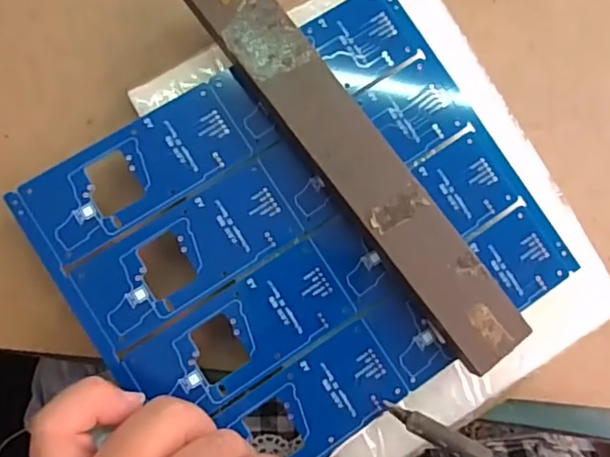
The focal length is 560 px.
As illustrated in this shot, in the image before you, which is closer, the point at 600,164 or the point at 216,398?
the point at 216,398

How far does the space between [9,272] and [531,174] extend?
239 millimetres

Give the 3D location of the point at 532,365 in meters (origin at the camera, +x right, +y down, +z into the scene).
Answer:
(0.105, 0.063, 0.254)

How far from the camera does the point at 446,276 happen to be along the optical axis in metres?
0.231

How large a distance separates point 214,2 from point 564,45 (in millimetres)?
182

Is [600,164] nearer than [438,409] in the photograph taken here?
No

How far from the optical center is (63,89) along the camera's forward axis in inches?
10.50

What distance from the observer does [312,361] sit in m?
0.241

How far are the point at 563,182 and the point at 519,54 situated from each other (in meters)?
0.071

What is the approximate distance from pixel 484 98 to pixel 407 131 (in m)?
0.043

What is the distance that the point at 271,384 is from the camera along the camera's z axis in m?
0.238

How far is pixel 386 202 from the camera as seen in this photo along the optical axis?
0.764 feet

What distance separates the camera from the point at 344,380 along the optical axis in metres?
0.240

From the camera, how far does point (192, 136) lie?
0.812 feet

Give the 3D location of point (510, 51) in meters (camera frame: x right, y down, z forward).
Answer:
(0.108, -0.092, 0.283)

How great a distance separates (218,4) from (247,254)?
107mm

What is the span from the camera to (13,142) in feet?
0.867

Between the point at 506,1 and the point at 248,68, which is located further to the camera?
the point at 506,1

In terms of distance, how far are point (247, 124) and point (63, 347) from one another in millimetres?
126

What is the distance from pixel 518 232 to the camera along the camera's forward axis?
25.1 cm

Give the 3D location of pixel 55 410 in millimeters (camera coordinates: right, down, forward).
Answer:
(-82, 60, 195)
